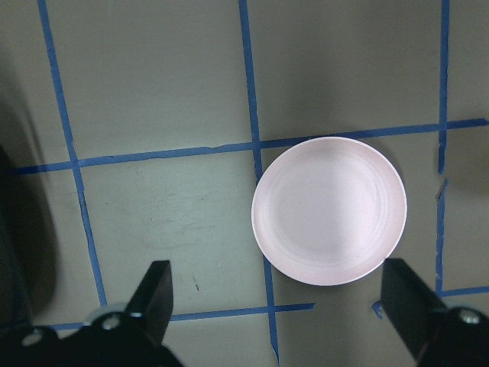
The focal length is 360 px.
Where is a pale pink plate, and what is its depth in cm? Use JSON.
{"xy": [330, 206], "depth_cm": 47.8}
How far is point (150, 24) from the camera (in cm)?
43.0
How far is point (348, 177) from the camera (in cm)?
46.7
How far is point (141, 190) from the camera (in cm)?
47.6
